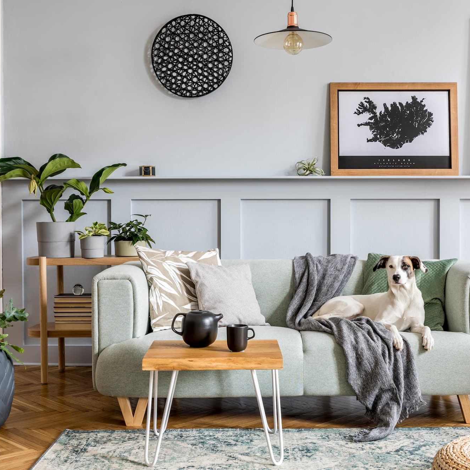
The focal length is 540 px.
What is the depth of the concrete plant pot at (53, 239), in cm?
333.4
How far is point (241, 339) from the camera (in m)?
2.01
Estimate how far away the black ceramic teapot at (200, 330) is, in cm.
206.6
